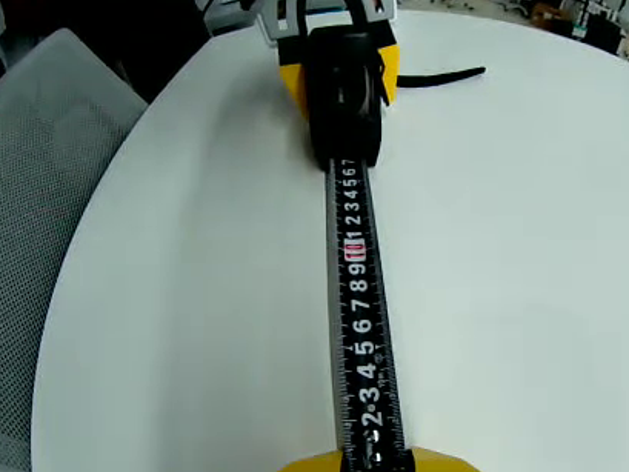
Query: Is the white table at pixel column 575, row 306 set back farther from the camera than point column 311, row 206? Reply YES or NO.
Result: NO
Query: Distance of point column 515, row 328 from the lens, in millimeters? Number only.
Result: 130
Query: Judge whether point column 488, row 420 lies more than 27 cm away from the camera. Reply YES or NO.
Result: NO
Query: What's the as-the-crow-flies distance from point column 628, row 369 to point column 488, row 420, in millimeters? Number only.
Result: 94
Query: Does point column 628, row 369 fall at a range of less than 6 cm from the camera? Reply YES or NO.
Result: NO
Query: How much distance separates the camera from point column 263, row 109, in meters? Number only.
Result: 0.28
